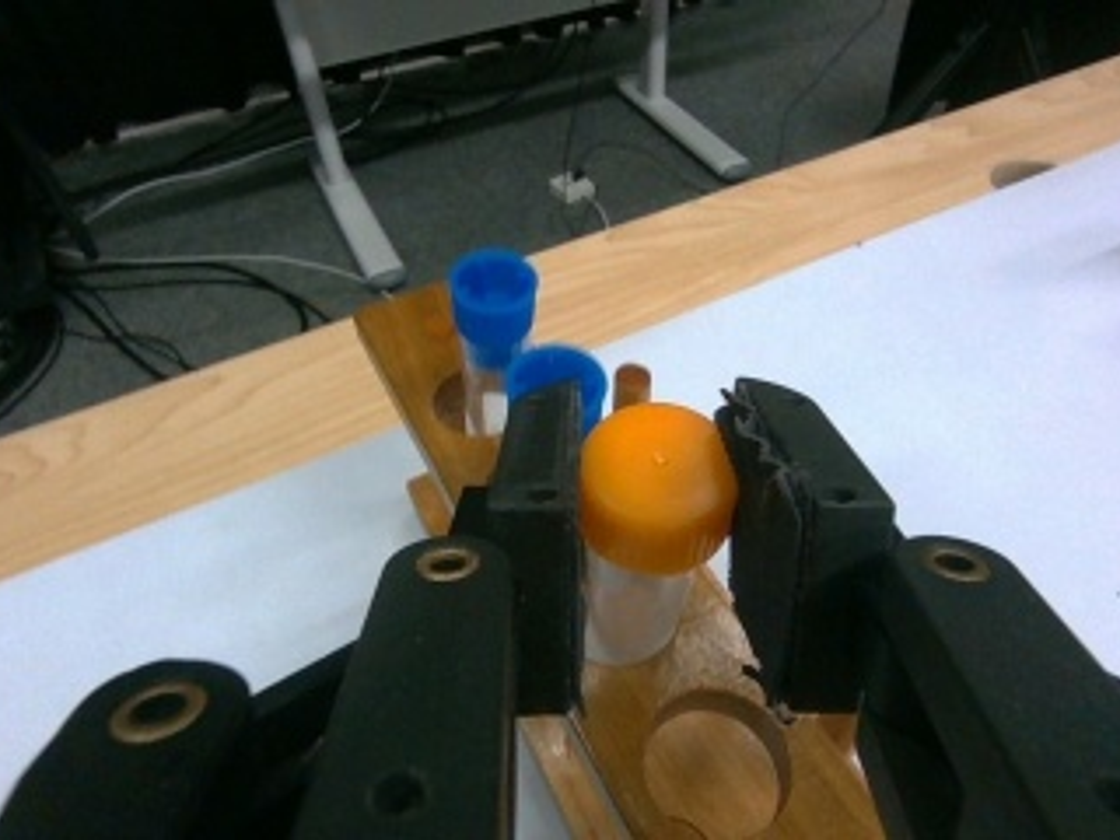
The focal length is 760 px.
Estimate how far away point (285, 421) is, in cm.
30.9
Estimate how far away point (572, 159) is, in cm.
160.1
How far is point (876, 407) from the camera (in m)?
0.28
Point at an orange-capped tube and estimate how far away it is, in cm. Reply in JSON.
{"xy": [659, 491], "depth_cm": 8.6}
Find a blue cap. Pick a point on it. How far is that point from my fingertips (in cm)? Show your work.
Where the fingertips would meet: at (654, 465), depth: about 11.2 cm
Blue cap: at (495, 278), depth: about 14.0 cm
Ahead = object depth - fingertip depth = 14.0 - 11.2 = 2.8 cm
Right of the fingertips: about -2.7 cm
Down from the fingertips: about -3.3 cm
Straight-line distance = sqrt(ahead^2 + right^2 + down^2) = sqrt(2.8^2 + (-2.7)^2 + (-3.3)^2) = 5.1 cm
